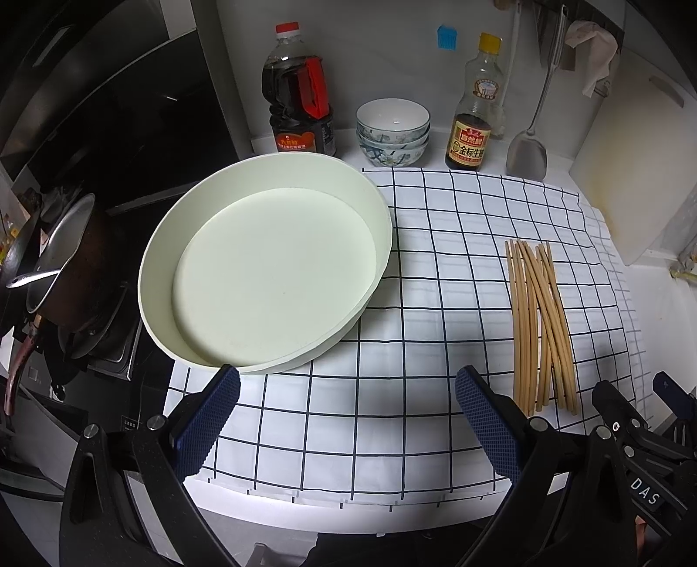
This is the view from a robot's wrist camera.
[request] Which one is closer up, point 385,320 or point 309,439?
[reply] Point 309,439.
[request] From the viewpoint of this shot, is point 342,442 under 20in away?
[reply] Yes.
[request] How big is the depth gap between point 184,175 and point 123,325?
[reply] 5.0in.
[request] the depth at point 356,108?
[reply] 15.7in.
